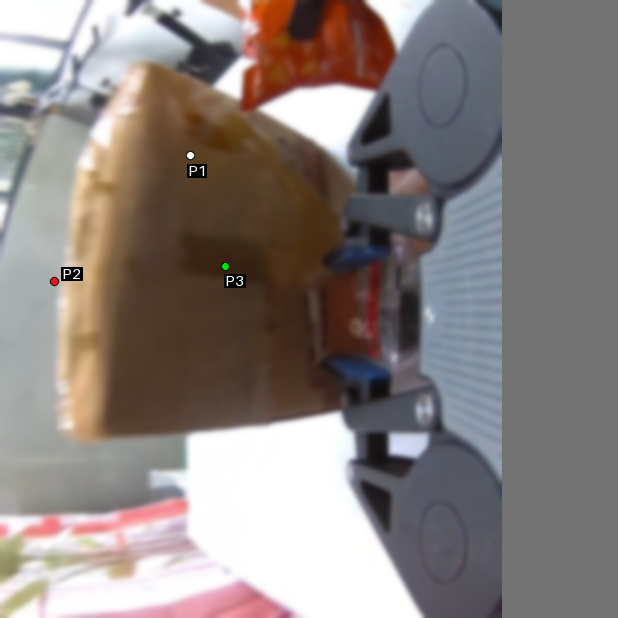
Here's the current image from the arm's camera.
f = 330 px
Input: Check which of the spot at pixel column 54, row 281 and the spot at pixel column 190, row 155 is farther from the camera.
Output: The spot at pixel column 54, row 281
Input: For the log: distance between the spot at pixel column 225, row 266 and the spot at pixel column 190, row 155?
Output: About 0.088m
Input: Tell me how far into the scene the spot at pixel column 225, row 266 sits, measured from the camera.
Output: About 0.218m
